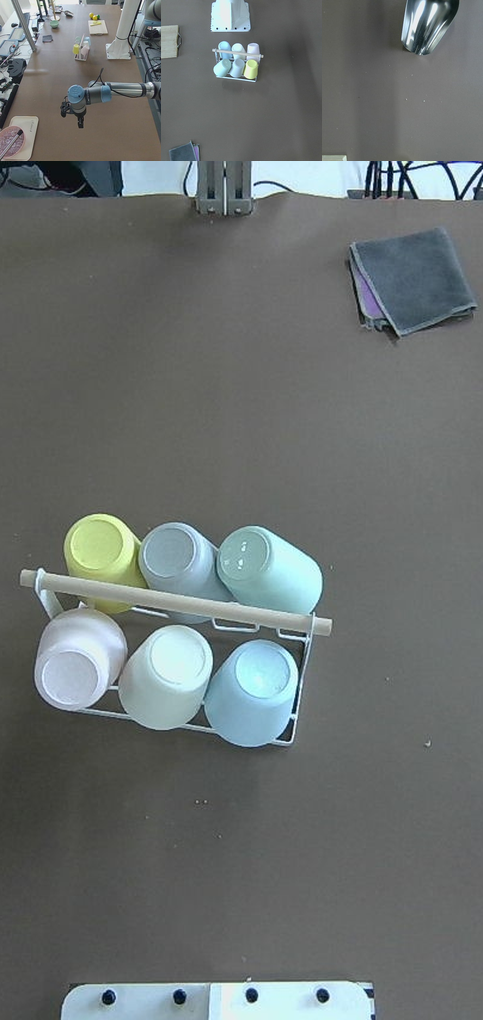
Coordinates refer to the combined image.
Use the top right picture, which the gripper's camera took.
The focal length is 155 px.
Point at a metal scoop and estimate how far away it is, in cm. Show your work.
Pixel: (429, 25)
Endpoints: (403, 21), (447, 28)
Apparent size = sqrt((447 - 403)^2 + (28 - 21)^2) = 45 px
Actual size: about 8.9 cm
Depth = focal length * actual size / apparent size = 155 * 8.9 / 45 = 30.7 cm
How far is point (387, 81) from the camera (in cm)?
34.1
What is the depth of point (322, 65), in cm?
34.3
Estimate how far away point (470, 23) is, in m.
0.33
